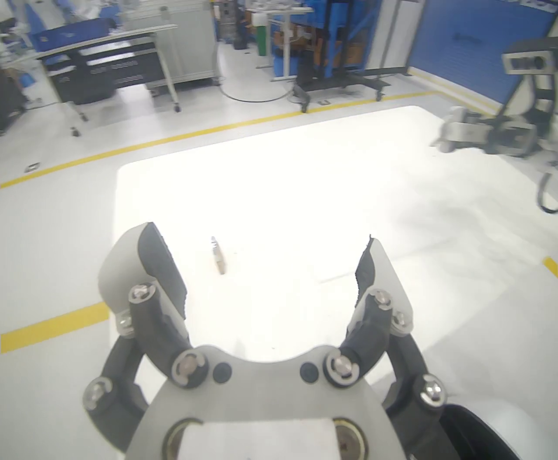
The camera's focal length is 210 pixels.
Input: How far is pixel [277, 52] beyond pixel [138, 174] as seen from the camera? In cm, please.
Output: 247cm
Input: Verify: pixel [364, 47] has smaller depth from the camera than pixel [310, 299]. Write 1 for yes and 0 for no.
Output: 0
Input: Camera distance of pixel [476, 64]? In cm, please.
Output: 214cm
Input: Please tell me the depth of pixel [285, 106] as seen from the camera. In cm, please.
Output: 246cm
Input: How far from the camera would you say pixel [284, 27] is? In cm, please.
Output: 251cm
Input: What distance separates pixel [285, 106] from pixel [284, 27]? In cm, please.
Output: 110cm
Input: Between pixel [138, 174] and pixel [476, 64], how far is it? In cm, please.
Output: 365cm
